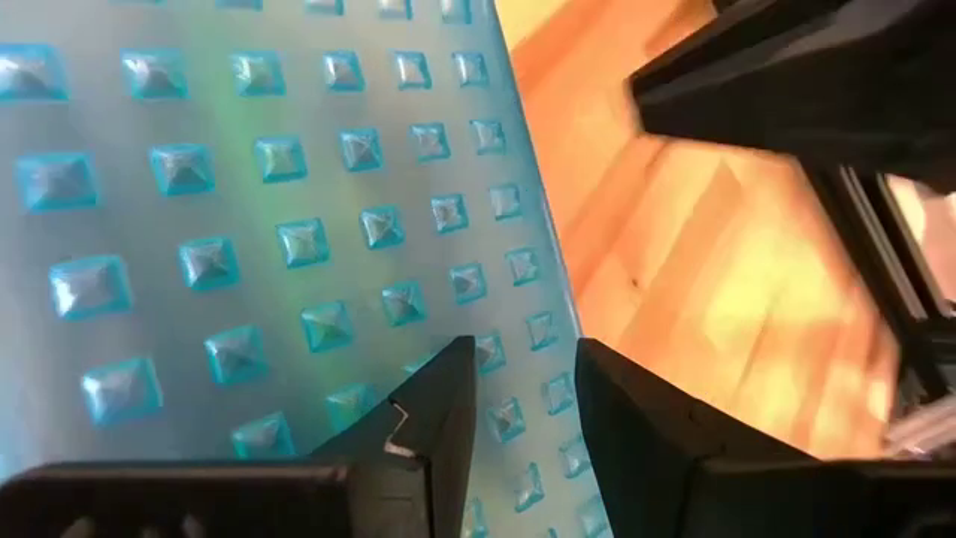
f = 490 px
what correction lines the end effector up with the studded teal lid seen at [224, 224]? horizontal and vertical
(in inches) Left: 2.2 in, up: 1.4 in
